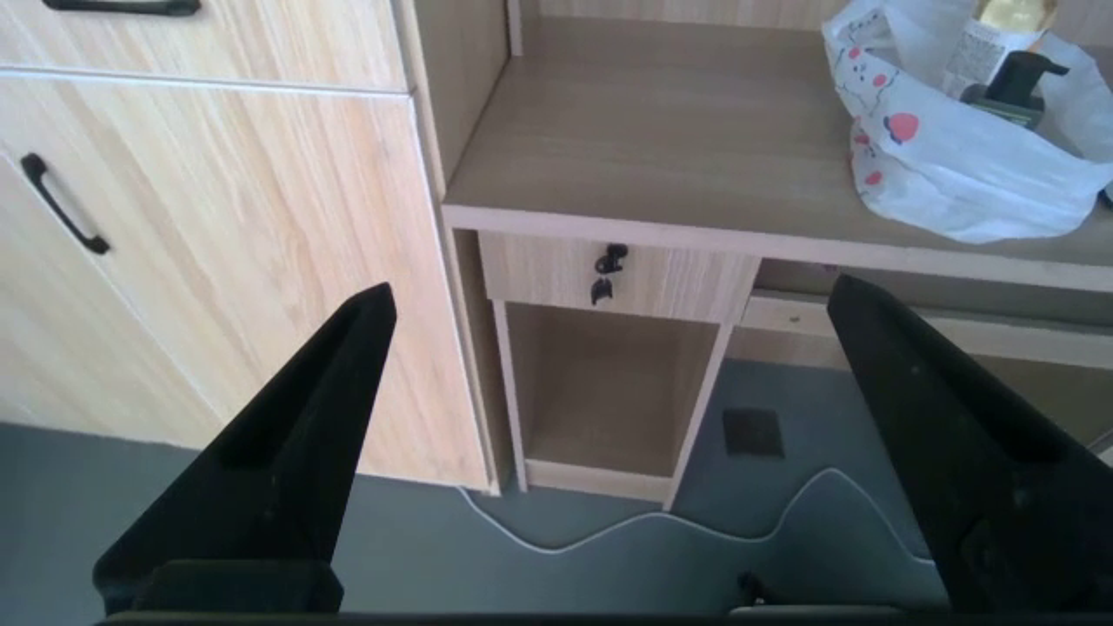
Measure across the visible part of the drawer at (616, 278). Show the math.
True size ≈ 28.8 cm
Endpoints: (484, 267), (748, 290)
Size in pixels = √((748 − 484)² + (290 − 267)²) = 265 px
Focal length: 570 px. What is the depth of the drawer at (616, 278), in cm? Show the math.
Distance from the camera = focal length × true size ÷ size in pixels = 570 × 28.8 ÷ 265 = 61.9 cm
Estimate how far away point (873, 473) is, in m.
1.12
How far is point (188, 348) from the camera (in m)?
0.80
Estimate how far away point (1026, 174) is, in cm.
48.1
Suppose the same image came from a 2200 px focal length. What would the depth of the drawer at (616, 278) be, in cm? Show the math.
Distance from the camera = focal length × true size ÷ size in pixels = 2200 × 28.8 ÷ 265 = 239.1 cm
